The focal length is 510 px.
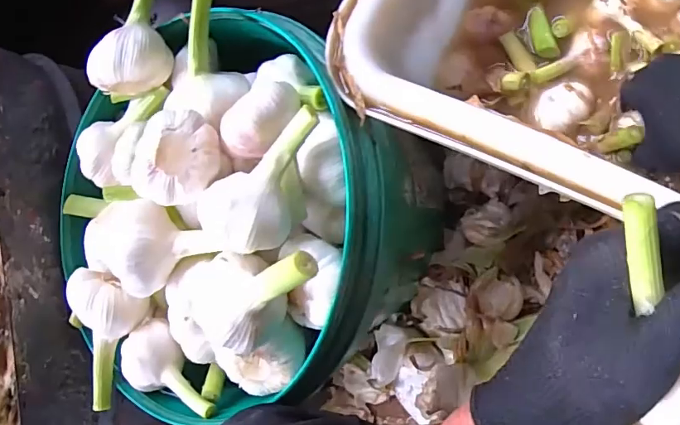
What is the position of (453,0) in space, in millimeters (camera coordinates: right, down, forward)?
(80, -176, 393)

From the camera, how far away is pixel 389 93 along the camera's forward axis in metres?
0.305

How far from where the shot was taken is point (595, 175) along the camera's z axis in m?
0.249

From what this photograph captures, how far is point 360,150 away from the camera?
31.8 cm

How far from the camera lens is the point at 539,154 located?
0.264m

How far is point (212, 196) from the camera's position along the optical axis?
0.301 m

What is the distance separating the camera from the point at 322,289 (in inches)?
12.57

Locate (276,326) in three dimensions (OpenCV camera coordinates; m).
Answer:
(-0.044, 0.071, 0.328)

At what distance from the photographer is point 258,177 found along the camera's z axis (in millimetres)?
301

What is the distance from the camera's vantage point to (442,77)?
0.421 m

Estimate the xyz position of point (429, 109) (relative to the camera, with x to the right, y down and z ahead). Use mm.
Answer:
(50, -60, 294)

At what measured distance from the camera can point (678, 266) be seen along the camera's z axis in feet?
0.543
